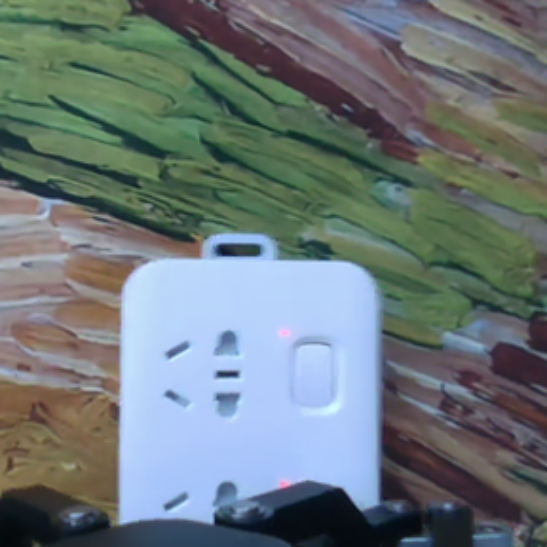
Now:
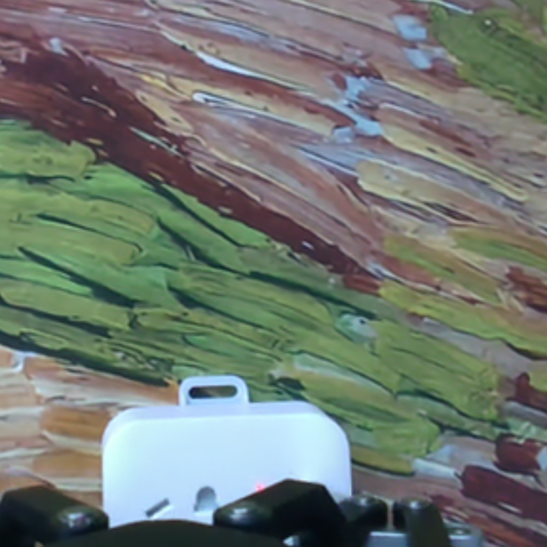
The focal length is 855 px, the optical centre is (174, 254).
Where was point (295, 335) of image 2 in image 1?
[328, 198]
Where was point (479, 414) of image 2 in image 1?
[513, 291]
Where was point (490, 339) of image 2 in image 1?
[529, 214]
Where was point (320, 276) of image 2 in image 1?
[357, 140]
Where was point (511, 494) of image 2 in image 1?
[543, 375]
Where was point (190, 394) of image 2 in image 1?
[216, 251]
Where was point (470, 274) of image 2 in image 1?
[511, 146]
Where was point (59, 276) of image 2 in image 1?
[90, 125]
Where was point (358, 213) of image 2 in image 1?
[400, 78]
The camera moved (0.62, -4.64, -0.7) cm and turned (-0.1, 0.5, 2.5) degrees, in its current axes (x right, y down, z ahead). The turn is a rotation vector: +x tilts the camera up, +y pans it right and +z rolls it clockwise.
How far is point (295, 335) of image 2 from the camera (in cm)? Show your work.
In image 1: (328, 198)
Lens distortion: small
Without the rotation = (328, 198) rotated by (0.1, -0.5, -2.5) degrees = (318, 190)
Shift in y = 190 - 335 = -145 px
Pixels from centre = 190 - 254 = -64 px
Depth = (focal length * move down - pixels from centre * move ahead) / shift = (855 * (-4.64) - (-64) * (-0.7)) / (-145) = (-3967.2 - 44.8) / (-145) = -4012 / (-145) = 27.7 cm
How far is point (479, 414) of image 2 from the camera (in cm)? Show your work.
In image 1: (513, 291)
Lens distortion: small
Without the rotation = (513, 291) rotated by (0.1, -0.5, -2.5) degrees = (506, 275)
Shift in y = 275 - 414 = -139 px
Pixels from centre = 275 - 254 = 21 px
Depth = (focal length * move down - pixels from centre * move ahead) / shift = (855 * (-4.64) - 21 * (-0.7)) / (-139) = (-3967.2 - (-14.7)) / (-139) = -3952.5 / (-139) = 28.4 cm
